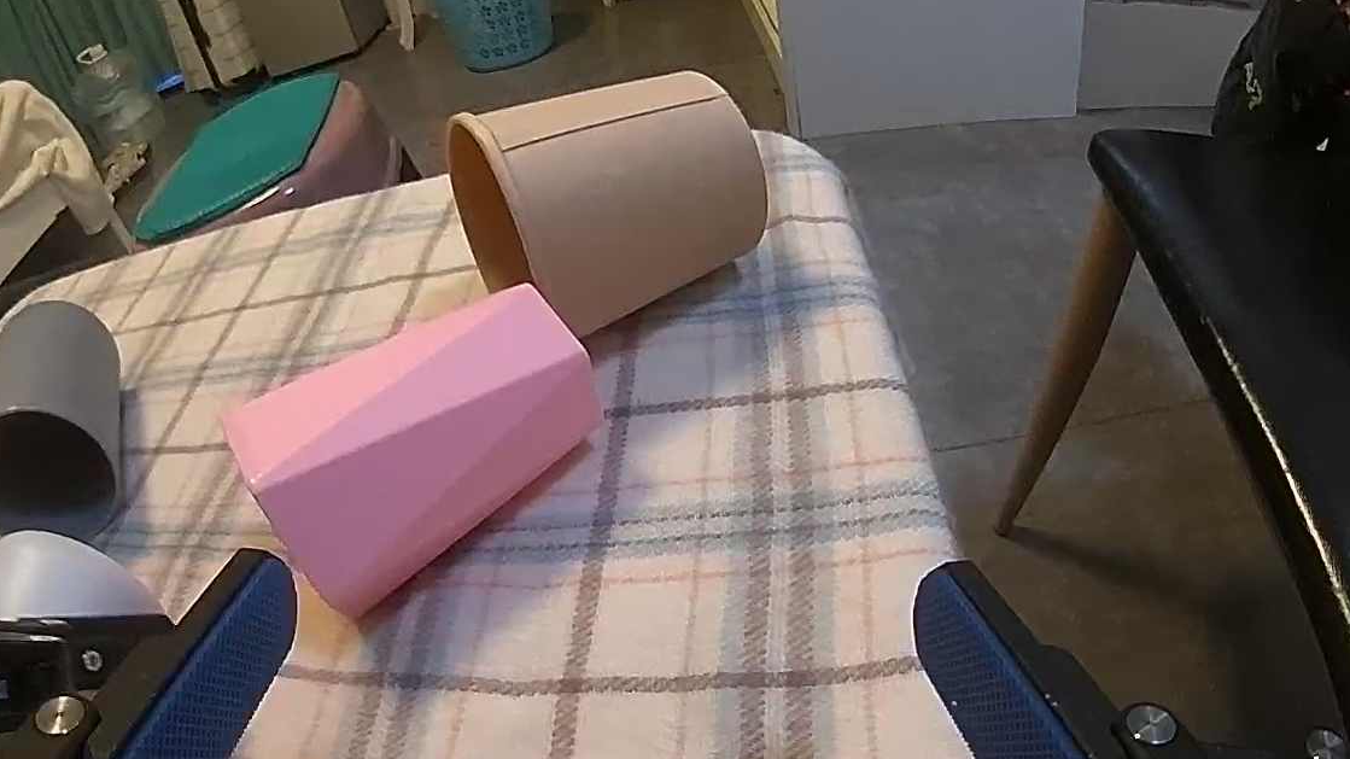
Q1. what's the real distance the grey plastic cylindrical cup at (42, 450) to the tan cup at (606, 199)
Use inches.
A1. Straight line: 10.7 inches.

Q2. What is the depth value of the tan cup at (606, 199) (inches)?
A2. About 8.6 inches.

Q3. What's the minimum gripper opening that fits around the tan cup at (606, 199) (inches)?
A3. That'd be about 2.9 inches.

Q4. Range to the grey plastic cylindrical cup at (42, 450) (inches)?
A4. About 10.2 inches.

